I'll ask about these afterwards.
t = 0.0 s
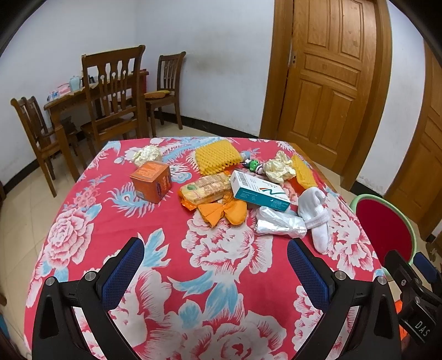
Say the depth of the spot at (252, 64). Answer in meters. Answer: 1.149 meters, roughly.
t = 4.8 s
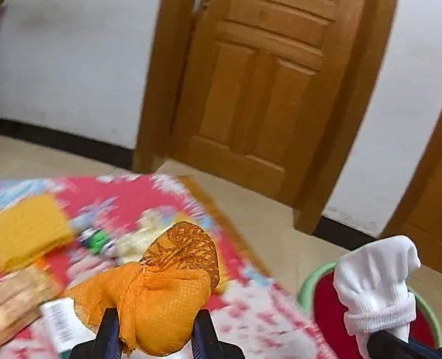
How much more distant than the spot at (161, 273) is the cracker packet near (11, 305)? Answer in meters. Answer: The cracker packet near (11, 305) sits 0.073 meters further back.
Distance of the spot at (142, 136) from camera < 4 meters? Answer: yes
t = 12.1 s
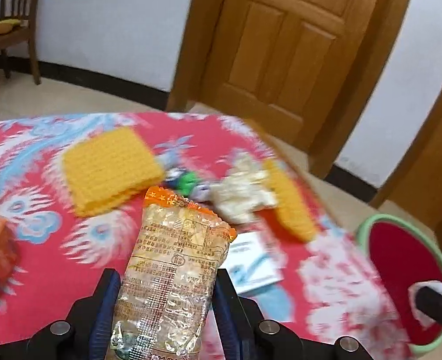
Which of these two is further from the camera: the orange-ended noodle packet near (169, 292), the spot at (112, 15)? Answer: The spot at (112, 15), I'd say.
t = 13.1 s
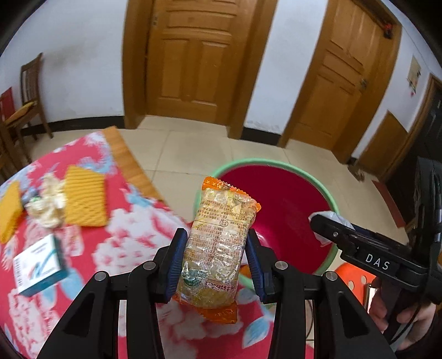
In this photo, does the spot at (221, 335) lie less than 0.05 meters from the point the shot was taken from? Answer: no
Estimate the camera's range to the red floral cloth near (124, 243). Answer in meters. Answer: That's 0.159 meters.
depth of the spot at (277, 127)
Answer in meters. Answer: Its depth is about 1.311 meters.
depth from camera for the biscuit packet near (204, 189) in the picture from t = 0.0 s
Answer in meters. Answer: 0.256 meters from the camera.
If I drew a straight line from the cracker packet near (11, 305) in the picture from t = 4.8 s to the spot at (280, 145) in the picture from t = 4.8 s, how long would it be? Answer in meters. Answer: Just about 1.556 meters.
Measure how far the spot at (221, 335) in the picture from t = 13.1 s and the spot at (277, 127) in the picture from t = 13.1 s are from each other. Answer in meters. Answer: Around 1.452 meters, point to point.
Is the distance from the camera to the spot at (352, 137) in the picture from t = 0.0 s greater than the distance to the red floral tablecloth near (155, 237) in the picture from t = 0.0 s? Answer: yes
